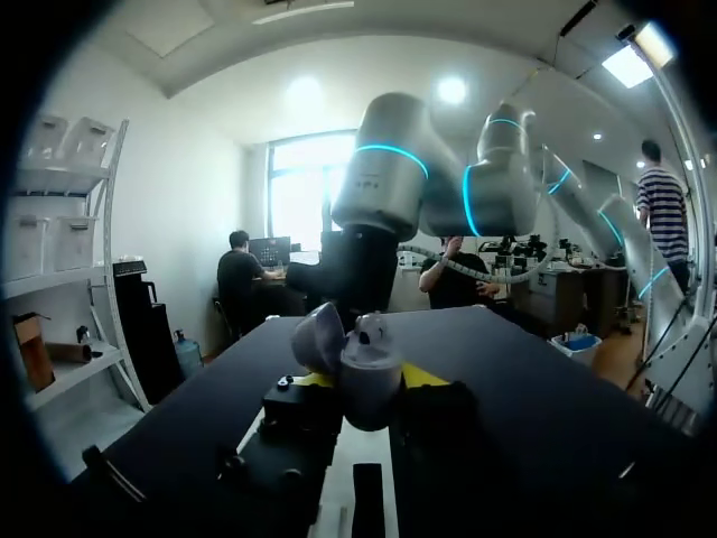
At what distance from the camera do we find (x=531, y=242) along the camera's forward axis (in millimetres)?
1662

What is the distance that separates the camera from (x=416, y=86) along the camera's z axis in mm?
1787

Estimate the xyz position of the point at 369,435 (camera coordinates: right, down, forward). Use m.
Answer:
(0.000, 0.169, 0.206)

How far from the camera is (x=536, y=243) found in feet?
5.391

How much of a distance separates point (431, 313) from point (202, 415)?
0.610 metres

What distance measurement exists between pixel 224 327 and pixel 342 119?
278.4cm

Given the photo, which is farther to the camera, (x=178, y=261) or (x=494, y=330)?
(x=178, y=261)

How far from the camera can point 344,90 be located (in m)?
1.815

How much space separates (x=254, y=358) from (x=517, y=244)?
2.005m

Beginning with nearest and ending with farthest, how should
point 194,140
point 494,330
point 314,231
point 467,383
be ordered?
point 467,383, point 494,330, point 194,140, point 314,231

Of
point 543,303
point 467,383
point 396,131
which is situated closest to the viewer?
point 396,131

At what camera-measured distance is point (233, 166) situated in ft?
7.892

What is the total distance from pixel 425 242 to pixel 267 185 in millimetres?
2144

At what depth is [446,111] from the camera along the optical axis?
2.201m

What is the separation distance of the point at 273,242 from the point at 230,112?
161.1 cm

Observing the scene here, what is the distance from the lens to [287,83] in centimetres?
155.6

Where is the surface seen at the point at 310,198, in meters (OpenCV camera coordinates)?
(-0.729, -0.942, 2.789)

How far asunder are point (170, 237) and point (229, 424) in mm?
2082

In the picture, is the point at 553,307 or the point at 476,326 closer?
the point at 476,326

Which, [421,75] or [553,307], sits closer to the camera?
[553,307]

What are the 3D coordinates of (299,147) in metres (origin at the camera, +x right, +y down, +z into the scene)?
(-0.918, -1.677, 2.704)

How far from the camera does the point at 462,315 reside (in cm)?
61.8

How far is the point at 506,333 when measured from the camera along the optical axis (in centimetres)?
44.8
